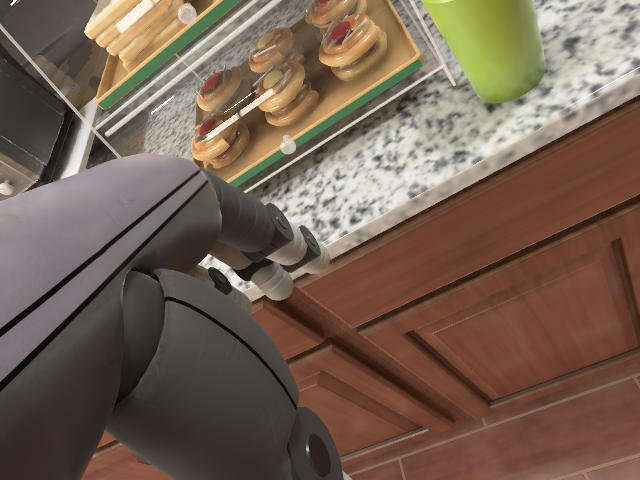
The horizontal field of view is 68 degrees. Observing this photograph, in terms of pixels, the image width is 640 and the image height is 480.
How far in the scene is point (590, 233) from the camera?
2.045 ft

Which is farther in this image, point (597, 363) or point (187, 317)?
point (597, 363)

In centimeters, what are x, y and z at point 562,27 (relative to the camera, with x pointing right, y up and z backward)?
(25.4, 22.3, -49.8)

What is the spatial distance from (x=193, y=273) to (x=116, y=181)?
0.098m

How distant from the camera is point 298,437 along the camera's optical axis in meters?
0.094

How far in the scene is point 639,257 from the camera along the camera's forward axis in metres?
0.684

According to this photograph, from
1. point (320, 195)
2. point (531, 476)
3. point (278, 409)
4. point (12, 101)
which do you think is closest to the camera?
point (278, 409)

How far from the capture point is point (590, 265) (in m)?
0.682

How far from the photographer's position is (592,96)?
43.7cm

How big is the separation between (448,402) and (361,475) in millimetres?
432

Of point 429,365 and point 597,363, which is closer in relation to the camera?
point 429,365

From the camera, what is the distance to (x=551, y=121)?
0.450 metres

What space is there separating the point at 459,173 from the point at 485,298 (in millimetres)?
308

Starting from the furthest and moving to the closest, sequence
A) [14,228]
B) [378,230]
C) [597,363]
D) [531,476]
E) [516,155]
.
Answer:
1. [531,476]
2. [597,363]
3. [378,230]
4. [516,155]
5. [14,228]

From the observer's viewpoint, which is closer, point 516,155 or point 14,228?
point 14,228

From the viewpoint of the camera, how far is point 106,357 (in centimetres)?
6.2

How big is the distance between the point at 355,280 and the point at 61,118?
0.695 m

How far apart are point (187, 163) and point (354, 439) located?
108.2 centimetres

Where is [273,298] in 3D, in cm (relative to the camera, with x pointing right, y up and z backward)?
(-2.0, -2.6, -20.8)

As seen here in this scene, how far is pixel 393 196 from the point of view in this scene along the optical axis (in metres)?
0.511

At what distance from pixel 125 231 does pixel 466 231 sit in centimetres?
54.6

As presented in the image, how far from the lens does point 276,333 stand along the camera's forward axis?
69.4cm

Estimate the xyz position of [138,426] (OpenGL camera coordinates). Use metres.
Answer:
(-0.028, -0.029, -0.073)
